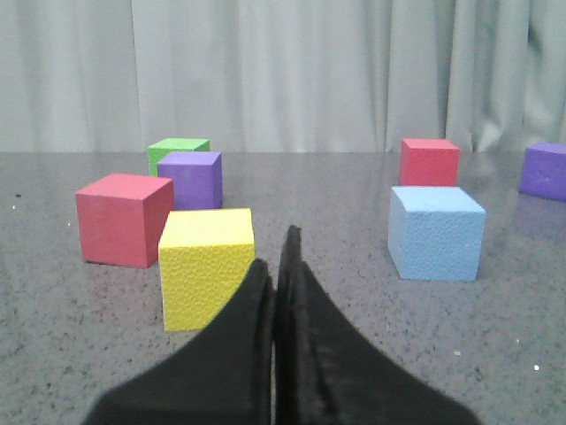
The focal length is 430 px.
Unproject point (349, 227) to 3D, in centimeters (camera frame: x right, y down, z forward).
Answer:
(7.0, 3.6, 45.6)

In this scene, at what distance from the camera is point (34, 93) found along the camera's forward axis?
76.1 cm

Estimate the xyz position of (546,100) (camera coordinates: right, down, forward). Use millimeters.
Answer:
(478, -167, 794)

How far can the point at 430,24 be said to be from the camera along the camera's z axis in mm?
732

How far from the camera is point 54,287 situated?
33.7 centimetres

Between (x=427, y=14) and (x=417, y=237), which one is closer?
(x=417, y=237)

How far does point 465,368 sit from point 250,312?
217 mm

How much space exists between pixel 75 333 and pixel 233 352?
25.7cm

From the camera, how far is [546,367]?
25.4 cm

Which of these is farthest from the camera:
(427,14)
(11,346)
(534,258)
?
(427,14)

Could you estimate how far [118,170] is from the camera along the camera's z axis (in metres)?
0.67

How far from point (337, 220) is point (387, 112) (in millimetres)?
376

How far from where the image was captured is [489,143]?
2.665ft

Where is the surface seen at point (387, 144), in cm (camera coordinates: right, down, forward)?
(19.2, -8.9, 80.1)

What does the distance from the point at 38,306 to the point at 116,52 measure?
545 millimetres

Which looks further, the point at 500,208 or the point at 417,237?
the point at 500,208

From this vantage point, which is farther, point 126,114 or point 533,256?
point 126,114

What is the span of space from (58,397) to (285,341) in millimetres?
198

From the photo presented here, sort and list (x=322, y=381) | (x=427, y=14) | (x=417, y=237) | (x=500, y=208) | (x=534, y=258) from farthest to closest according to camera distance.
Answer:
(x=427, y=14) → (x=500, y=208) → (x=534, y=258) → (x=417, y=237) → (x=322, y=381)

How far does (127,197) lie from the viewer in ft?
1.15

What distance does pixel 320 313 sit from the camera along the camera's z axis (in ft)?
0.28

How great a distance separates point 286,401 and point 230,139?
0.73 metres

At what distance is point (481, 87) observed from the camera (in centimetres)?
79.0
